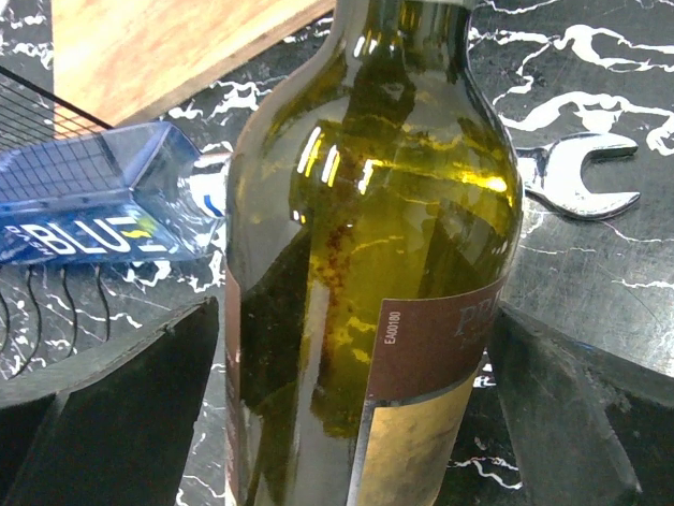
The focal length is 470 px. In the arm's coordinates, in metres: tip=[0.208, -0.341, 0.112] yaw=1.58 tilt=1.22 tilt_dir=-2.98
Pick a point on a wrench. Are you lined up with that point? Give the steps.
Wrench: pixel (551, 163)
Going straight down, the gripper lands at: (350, 310)
Offset right in the image ≈ 0.069 m
Offset up in the image ≈ 0.084 m
Image right, in the arm's axes = (cos(yaw), sin(yaw)) = (cos(1.58), sin(1.58)) = (-0.009, 1.000)
Image up, in the arm's axes = (-sin(yaw), cos(yaw)) = (-1.000, -0.009)
Move = offset right × image right + offset up × image up = 0.069 × (-0.009, 1.000) + 0.084 × (-1.000, -0.009) = (-0.085, 0.068) m
New position = tip + move = (0.208, -0.341) + (-0.085, 0.068) = (0.123, -0.273) m
Distance to move = √((-0.085)² + 0.068²) = 0.109 m
Lined up (within 0.02 m)? 0.109 ≥ 0.02, so no
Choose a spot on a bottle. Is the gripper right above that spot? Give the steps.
Bottle: pixel (377, 190)
Going straight down, the gripper lands at: (350, 310)
Offset right in the image ≈ 0.032 m
Offset up in the image ≈ 0.010 m
Image right, in the arm's axes = (cos(yaw), sin(yaw)) = (cos(1.58), sin(1.58)) = (-0.009, 1.000)
Image up, in the arm's axes = (-sin(yaw), cos(yaw)) = (-1.000, -0.009)
Move = offset right × image right + offset up × image up = 0.032 × (-0.009, 1.000) + 0.010 × (-1.000, -0.009) = (-0.010, 0.032) m
New position = tip + move = (0.208, -0.341) + (-0.010, 0.032) = (0.198, -0.309) m
Distance to move = √((-0.010)² + 0.032²) = 0.034 m
Lined up (within 0.02 m)? 0.034 ≥ 0.02, so no
